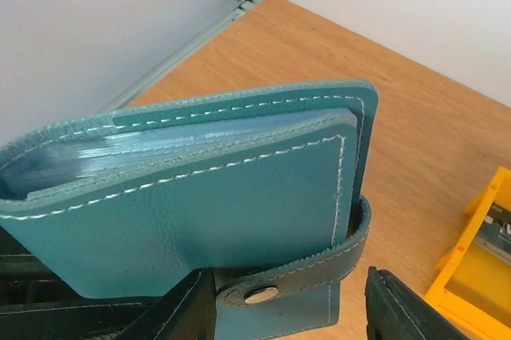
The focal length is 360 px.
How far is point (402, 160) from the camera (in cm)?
51.3
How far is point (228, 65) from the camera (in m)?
0.615
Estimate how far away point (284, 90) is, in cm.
7.5
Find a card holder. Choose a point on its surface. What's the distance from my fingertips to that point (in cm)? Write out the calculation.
Where the fingertips would meet: at (290, 288), depth ~ 9.5 cm
Card holder: at (260, 205), depth ~ 7.7 cm
Forward = object depth - fingertip depth = 7.7 - 9.5 = -1.8 cm
Right of the fingertips ~ -0.6 cm
Down from the fingertips ~ -2.5 cm
Total distance = sqrt(forward**2 + right**2 + down**2) = sqrt((-1.8)**2 + (-0.6)**2 + (-2.5)**2) = 3.1 cm
